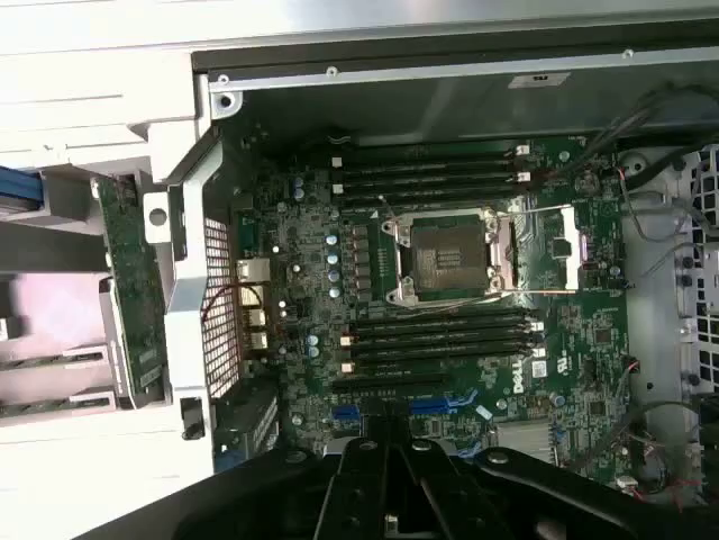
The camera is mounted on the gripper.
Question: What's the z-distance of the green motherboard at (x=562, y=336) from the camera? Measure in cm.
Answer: 35.7 centimeters

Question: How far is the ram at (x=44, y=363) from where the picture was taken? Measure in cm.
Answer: 35.2 centimeters

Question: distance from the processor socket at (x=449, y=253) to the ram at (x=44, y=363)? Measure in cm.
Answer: 33.7 centimeters

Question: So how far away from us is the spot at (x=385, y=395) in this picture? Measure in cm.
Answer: 35.7 centimeters

